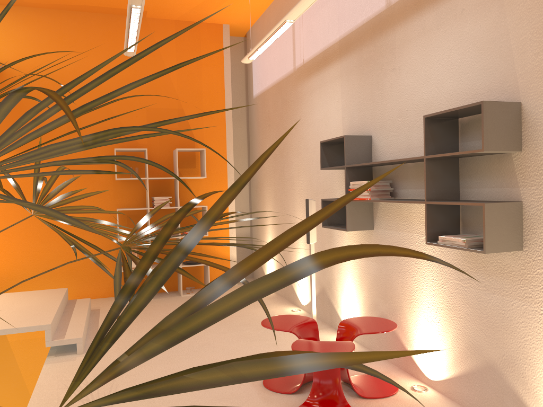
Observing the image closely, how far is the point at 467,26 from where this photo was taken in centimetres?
283

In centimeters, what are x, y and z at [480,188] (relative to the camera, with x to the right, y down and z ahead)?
(124, -9, 279)

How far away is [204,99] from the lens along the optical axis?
680 cm

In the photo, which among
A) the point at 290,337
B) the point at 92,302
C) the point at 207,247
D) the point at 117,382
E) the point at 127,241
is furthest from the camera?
the point at 207,247

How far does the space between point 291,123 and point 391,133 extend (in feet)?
6.98

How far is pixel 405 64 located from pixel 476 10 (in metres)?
0.73

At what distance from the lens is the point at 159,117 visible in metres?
6.61

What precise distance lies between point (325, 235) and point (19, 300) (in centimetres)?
336

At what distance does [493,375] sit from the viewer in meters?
2.74

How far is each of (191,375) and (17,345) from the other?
6.50 meters

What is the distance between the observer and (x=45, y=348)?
20.3 feet

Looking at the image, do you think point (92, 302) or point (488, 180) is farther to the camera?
point (92, 302)

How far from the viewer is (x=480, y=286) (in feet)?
9.25

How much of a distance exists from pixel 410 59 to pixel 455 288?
64.2 inches

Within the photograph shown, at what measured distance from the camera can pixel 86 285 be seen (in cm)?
634

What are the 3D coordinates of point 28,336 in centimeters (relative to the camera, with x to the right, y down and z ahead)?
(-316, 174, 613)

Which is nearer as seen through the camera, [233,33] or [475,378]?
[475,378]

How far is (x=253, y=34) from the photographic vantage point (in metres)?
6.96

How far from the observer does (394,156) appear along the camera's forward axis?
3.61 meters

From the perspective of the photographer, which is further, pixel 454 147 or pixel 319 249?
pixel 319 249

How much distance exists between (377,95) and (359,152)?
48 centimetres

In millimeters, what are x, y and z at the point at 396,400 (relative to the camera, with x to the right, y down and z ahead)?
(828, 1306, 3117)

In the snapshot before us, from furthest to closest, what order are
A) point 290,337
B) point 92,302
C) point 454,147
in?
point 92,302, point 290,337, point 454,147
